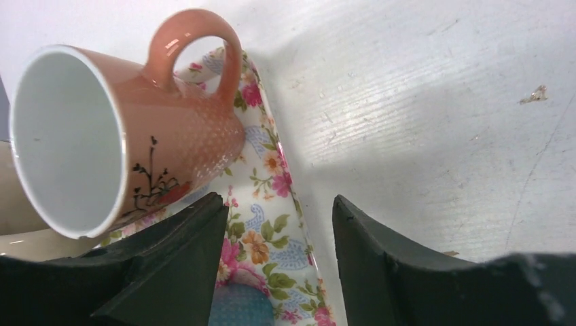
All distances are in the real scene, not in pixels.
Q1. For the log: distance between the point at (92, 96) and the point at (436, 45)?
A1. 7.1 in

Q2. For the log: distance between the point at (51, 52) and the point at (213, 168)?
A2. 3.5 in

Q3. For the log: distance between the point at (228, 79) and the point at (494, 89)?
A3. 5.4 in

